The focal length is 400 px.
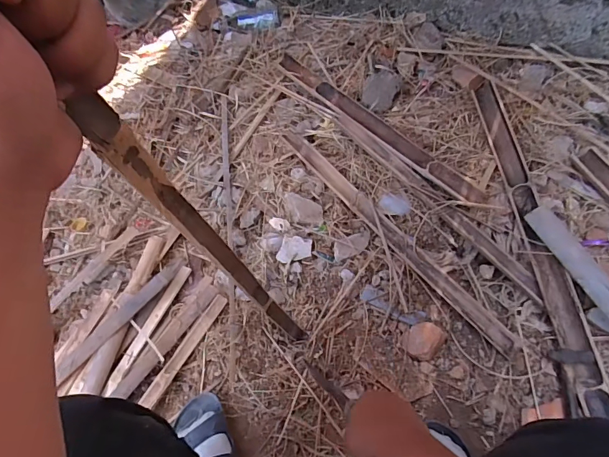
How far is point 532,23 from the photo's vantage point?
1.222m

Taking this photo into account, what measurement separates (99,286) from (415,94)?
37.57 inches

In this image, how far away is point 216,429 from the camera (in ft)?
2.214

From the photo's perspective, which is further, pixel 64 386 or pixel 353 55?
pixel 353 55

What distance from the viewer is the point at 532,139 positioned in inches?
39.49

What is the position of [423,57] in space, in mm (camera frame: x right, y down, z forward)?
(379, -540, 1245)

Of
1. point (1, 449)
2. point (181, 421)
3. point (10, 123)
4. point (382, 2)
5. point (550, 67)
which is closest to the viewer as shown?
point (10, 123)

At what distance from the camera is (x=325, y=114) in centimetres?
108.2

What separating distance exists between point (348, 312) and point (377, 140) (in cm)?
43.6

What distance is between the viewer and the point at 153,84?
1.220 meters

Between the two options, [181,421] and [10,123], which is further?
[181,421]

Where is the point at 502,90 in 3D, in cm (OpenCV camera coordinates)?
(55.8, -38.7, 109.7)

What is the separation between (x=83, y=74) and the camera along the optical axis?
184mm

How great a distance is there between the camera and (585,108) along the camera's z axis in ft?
3.515

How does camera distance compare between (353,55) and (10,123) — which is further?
(353,55)

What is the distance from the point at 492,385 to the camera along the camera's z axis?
728mm

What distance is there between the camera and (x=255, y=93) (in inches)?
46.03

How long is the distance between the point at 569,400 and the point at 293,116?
2.932 feet

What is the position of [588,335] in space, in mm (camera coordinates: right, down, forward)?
(537, 202, 730)

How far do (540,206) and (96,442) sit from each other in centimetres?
88.2

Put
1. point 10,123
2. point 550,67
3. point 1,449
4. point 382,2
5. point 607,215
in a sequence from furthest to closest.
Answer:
point 382,2, point 550,67, point 607,215, point 1,449, point 10,123

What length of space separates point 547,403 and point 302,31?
1.260 m

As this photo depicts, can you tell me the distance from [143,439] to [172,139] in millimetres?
871
